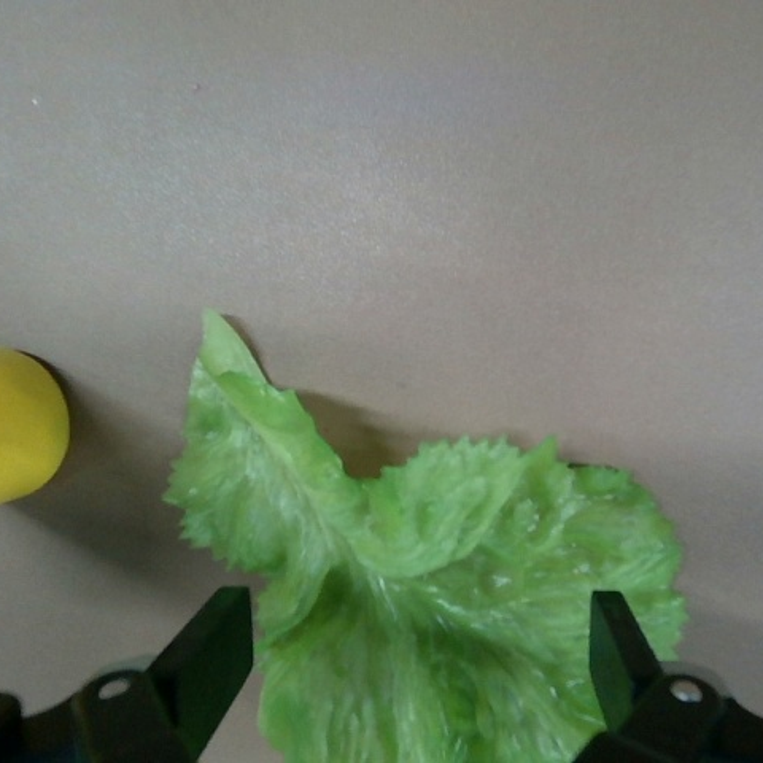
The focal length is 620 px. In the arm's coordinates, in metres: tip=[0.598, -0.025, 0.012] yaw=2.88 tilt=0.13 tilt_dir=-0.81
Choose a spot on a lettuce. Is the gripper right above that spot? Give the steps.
Lettuce: at (433, 620)
Spot straight below the gripper: (430, 597)
Gap right in the picture ≈ 0.001 m
Gap up in the picture ≈ -0.006 m
Picture right, in the arm's axes = (cos(yaw), sin(yaw)) = (cos(2.88), sin(2.88)) = (-0.966, 0.259)
Picture up, in the arm's axes = (-sin(yaw), cos(yaw)) = (-0.259, -0.966)
Move = gap right · picture right + gap up · picture up = 0.001 · (-0.966, 0.259) + (-0.006) · (-0.259, -0.966) = (0.001, 0.006) m
New position = tip + move = (0.598, -0.025) + (0.001, 0.006) = (0.599, -0.019) m
Distance to move = √(0.001² + 0.006²) = 0.006 m
Lined up (within 0.02 m)? 0.006 < 0.02, so yes
